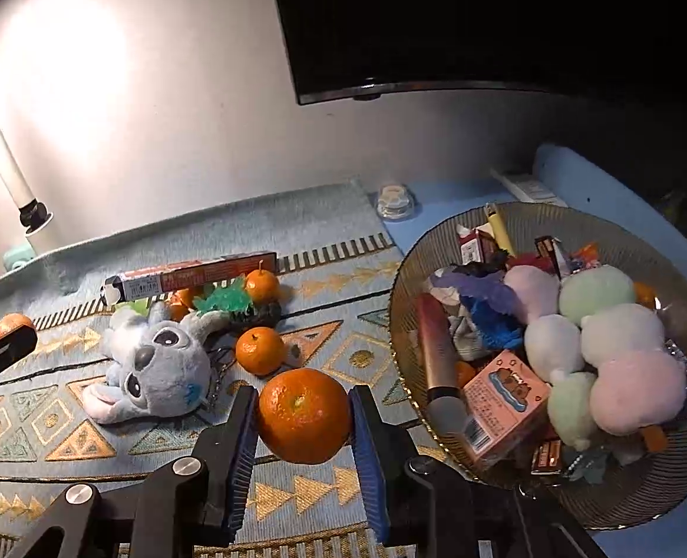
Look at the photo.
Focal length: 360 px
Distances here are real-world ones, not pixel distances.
### Between point (221, 283) and point (515, 27), what's the distance? A rough figure will do. Tell me briefly.
Close to 397 mm.

### Between point (463, 502) and point (303, 75), what's the distance? A rough figure will do. Tell me briefly.
Close to 316 mm.

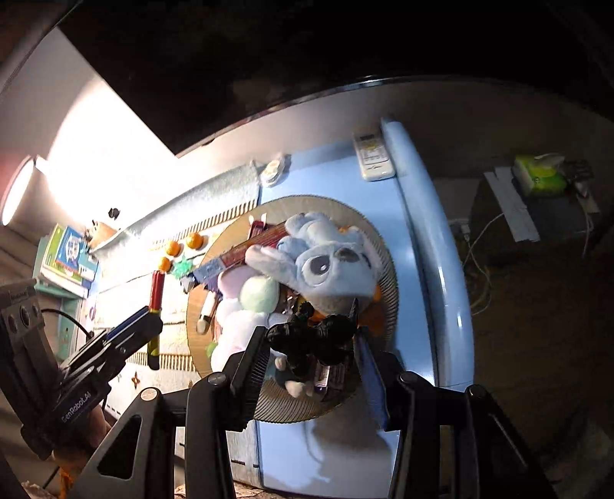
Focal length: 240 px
### Between point (312, 425) and point (166, 349), what's the distance? A rough figure will do. Tell me briefly.
Close to 311 mm.

### Between point (274, 170) and point (355, 166), what's the distance? A rough figure will do. Tell me briefly.
Close to 157 mm.

